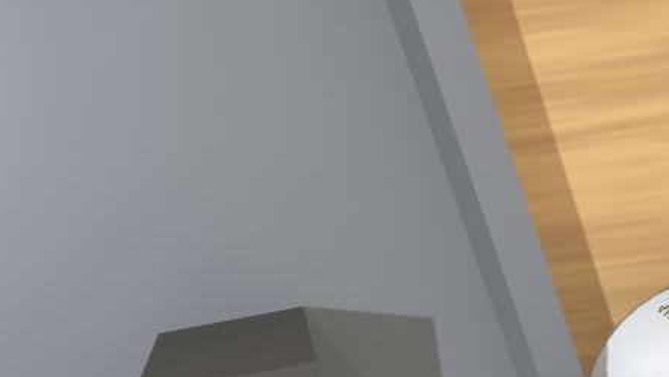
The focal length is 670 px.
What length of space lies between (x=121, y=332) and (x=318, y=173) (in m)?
0.051

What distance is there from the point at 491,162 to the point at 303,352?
0.046 meters

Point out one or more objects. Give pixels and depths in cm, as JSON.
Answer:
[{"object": "tray", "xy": [155, 202], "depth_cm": 12.9}]

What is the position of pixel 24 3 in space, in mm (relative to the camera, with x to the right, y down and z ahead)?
(-57, -34, 121)

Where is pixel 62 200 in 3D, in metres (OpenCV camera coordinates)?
(-0.053, 0.002, 0.126)

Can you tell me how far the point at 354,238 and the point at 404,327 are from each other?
22mm

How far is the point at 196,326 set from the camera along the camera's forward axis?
133 mm

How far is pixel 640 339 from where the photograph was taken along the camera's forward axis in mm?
134

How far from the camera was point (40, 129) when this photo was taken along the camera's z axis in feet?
0.408

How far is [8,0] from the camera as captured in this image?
0.121 meters

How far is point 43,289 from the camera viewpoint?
0.420 feet

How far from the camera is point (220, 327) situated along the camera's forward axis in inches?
5.10

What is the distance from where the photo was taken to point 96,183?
12.7 cm

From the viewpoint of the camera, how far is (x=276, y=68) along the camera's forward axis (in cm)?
12.9
